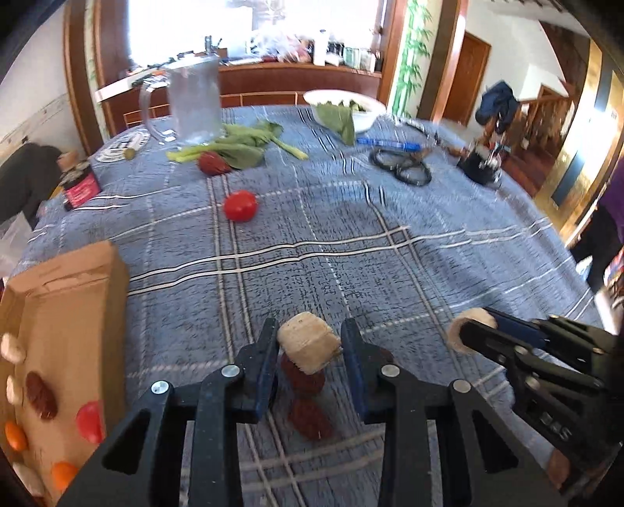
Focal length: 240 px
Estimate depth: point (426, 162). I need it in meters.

Approx. 0.340 meters.

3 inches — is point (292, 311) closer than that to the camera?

No.

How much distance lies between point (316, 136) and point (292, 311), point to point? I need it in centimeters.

Approx. 30.3 centimeters.

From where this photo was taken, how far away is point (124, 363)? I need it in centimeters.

Approx. 11.9 centimeters.

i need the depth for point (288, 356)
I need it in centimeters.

Approx. 10.1 centimeters.

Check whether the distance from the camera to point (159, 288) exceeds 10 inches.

No.

